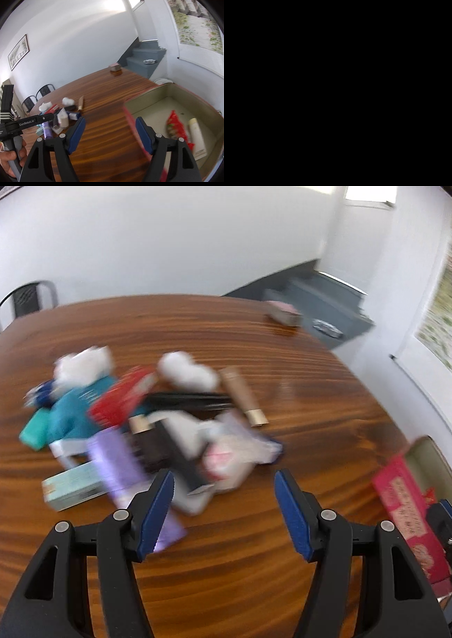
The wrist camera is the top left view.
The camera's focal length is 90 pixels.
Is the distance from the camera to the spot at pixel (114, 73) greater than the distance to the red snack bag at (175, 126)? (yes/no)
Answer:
yes
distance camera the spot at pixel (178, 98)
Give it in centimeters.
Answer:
Approximately 20.7 cm.
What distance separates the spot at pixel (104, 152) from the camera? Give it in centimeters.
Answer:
16.9 cm from the camera.
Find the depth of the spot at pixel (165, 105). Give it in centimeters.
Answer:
The spot at pixel (165, 105) sits about 22.5 cm away.
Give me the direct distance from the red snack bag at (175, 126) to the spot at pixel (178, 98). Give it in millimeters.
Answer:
I get 116 mm.
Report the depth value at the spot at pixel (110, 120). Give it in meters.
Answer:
That's 0.253 m.
